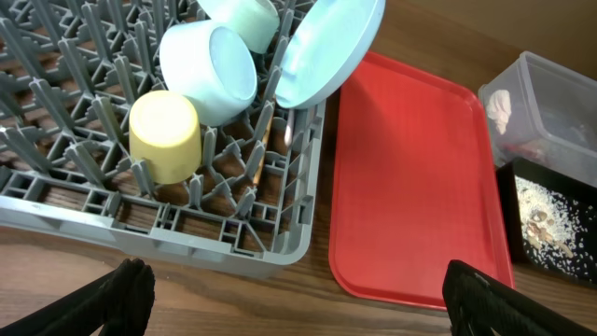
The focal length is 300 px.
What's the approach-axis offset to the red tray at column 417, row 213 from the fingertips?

30.7 centimetres.

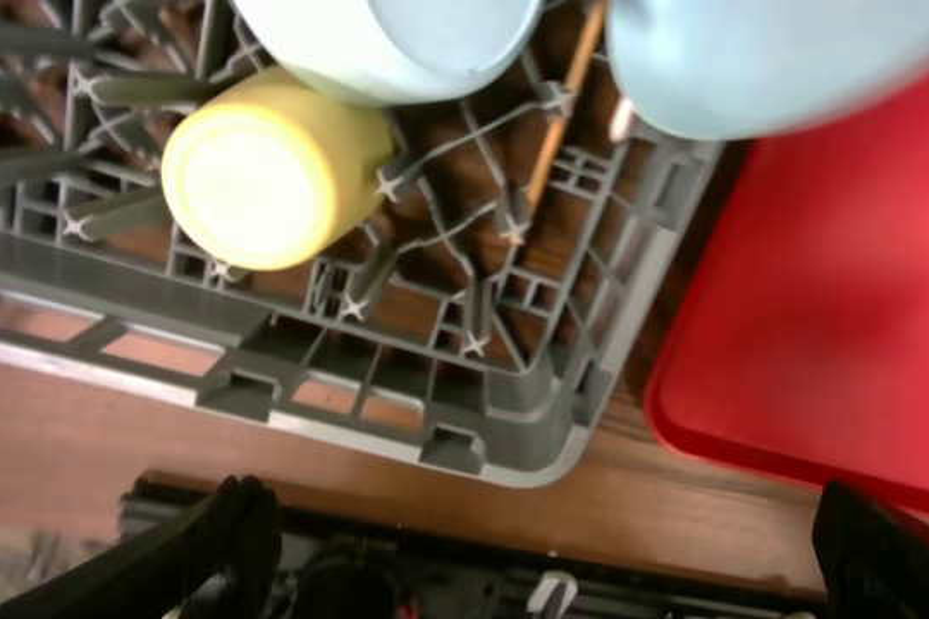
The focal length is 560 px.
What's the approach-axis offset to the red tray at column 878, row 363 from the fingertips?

24.7 centimetres.

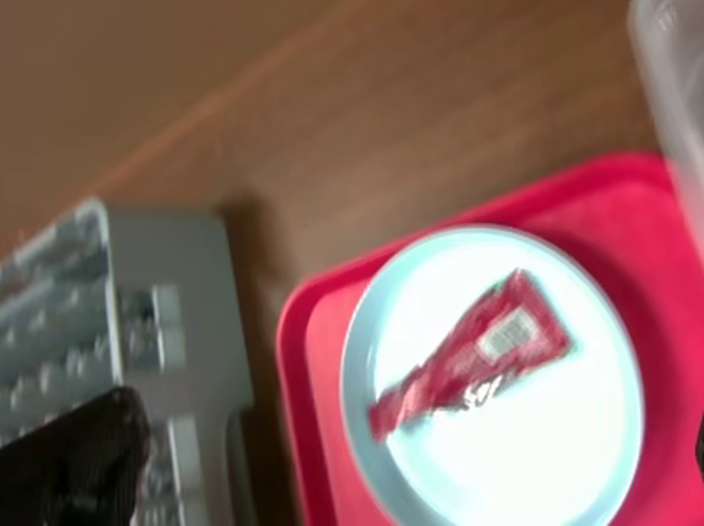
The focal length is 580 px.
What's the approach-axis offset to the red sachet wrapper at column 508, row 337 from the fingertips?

18.9 centimetres.

